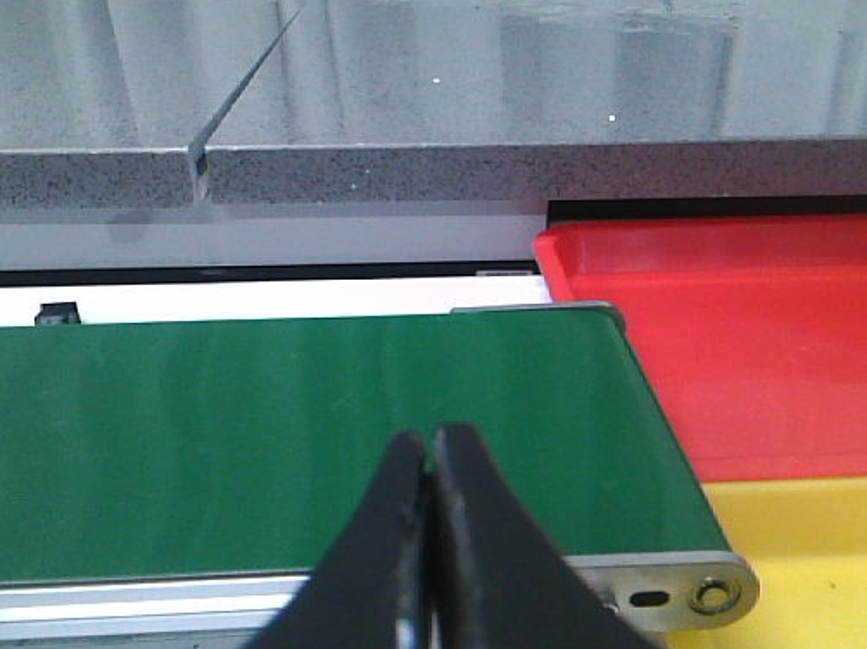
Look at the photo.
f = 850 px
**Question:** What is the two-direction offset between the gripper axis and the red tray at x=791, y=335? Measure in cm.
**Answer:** Go 20.7 cm to the right and 14.2 cm down.

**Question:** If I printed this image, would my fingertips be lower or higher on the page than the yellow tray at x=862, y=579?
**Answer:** In the image, the fingertips appear higher than the yellow tray at x=862, y=579.

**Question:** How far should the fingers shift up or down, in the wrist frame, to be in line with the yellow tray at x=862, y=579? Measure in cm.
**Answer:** Estimate: 15.9 cm down.

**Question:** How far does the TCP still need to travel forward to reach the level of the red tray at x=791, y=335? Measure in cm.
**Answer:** 35.2 cm or so.

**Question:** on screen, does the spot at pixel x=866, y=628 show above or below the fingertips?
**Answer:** In the image, the spot at pixel x=866, y=628 is below the fingertips.

